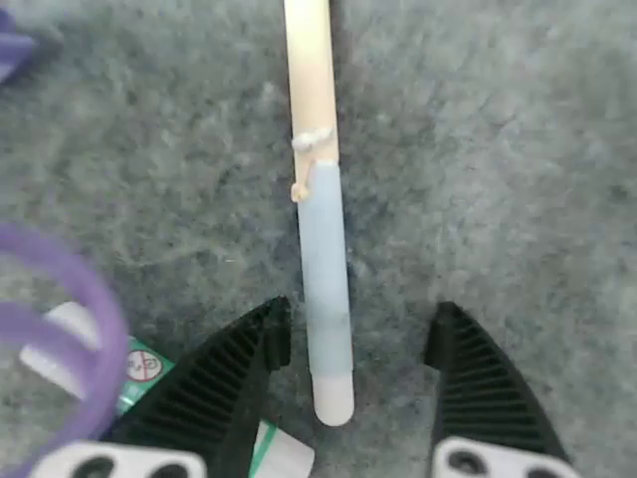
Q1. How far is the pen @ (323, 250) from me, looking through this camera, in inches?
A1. 5.0

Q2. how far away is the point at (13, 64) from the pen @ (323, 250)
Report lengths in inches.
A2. 4.5

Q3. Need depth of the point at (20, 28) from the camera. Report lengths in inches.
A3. 5.7

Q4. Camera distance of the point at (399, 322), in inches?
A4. 5.3

